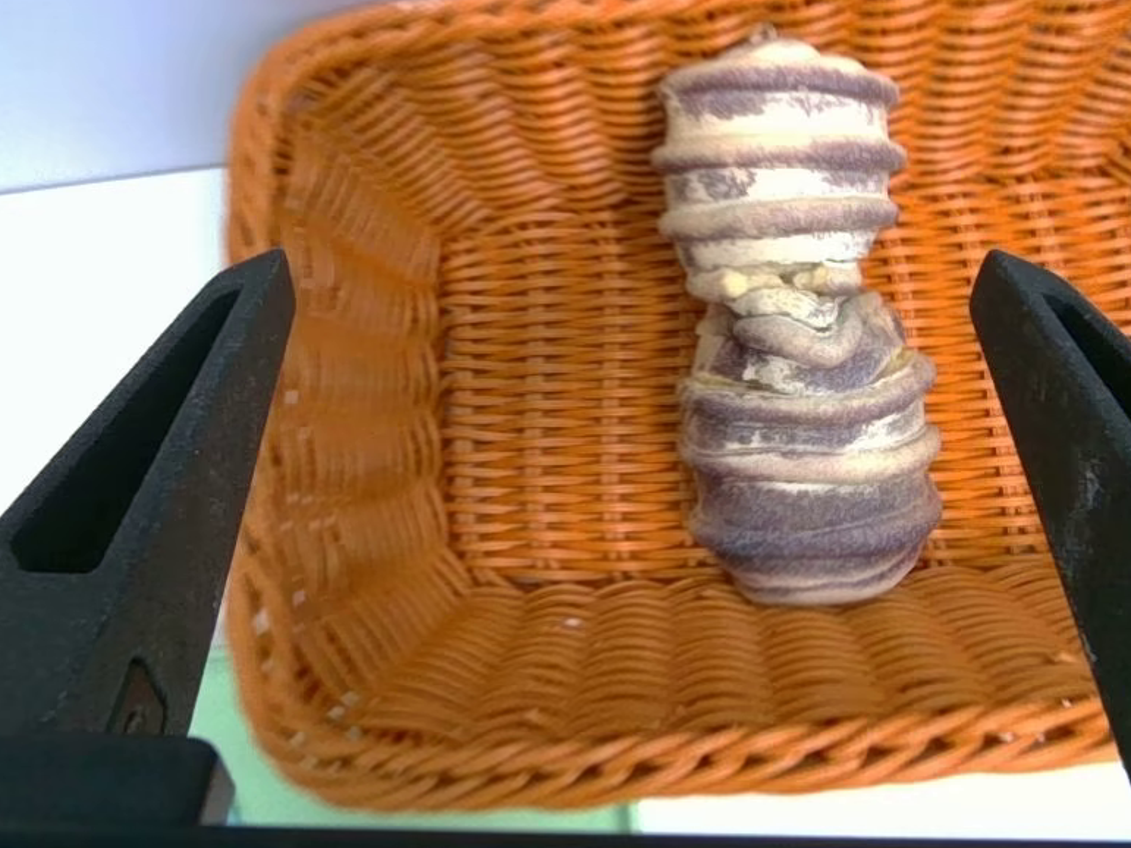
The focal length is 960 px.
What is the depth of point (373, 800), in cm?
21.2
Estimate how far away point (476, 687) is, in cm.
23.9
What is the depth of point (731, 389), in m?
0.250
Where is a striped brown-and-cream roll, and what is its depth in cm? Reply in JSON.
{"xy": [789, 327], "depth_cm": 24.2}
